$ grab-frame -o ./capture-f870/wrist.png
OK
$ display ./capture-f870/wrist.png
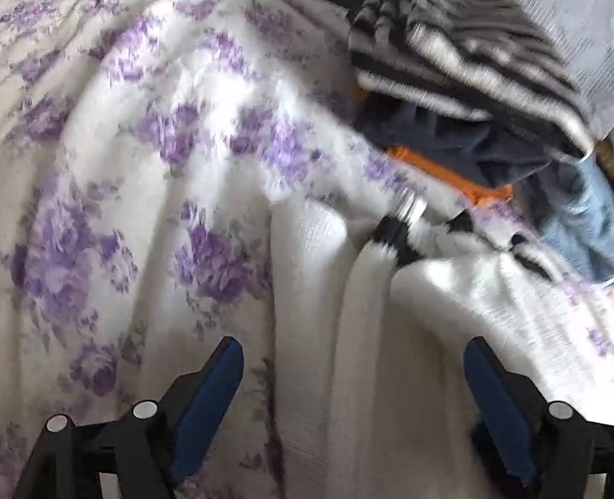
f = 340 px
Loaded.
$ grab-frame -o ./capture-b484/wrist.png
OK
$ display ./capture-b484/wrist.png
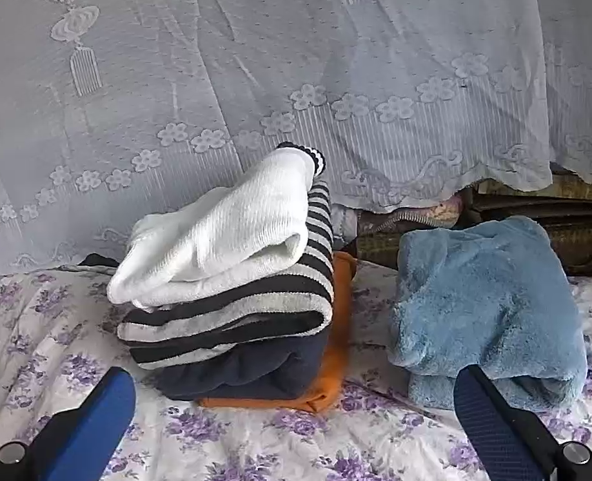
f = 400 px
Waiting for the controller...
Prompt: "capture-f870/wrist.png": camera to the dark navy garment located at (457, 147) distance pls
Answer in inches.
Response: about 9.3 inches

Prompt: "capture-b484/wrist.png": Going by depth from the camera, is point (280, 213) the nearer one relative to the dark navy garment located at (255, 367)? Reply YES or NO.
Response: YES

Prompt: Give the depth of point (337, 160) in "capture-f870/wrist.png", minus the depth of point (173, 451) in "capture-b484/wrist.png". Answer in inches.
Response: -2.7 inches

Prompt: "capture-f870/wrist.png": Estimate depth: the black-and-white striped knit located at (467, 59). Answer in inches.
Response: about 6.9 inches

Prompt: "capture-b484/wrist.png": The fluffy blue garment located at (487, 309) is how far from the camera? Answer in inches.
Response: about 12.1 inches

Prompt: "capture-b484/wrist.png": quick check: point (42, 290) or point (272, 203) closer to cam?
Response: point (272, 203)

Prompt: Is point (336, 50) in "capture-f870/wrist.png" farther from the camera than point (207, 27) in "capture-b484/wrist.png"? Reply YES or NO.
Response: NO

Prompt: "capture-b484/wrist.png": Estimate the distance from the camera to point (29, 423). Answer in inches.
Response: about 11.9 inches

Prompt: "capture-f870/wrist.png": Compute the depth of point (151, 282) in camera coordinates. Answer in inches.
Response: about 4.9 inches

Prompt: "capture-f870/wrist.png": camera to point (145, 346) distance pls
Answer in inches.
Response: about 4.5 inches

